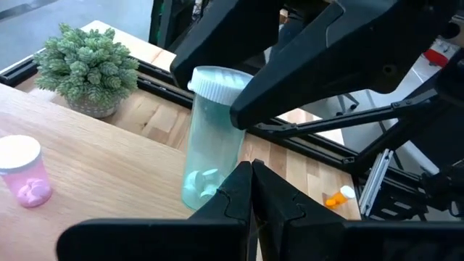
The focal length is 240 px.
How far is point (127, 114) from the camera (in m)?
0.456
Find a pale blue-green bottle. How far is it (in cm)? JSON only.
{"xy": [218, 83], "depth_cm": 9.2}
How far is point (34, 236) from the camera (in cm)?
17.0
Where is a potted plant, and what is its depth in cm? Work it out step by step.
Location: (88, 67)
Edges: (63, 96), (112, 40)
Size in pixels = √((112 − 63)² + (96 − 40)²) = 74 px
Physical size ≈ 11.2 cm
Depth = focal length × physical size ÷ size in pixels = 240 × 11.2 ÷ 74 = 36.3 cm
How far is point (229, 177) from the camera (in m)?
0.086
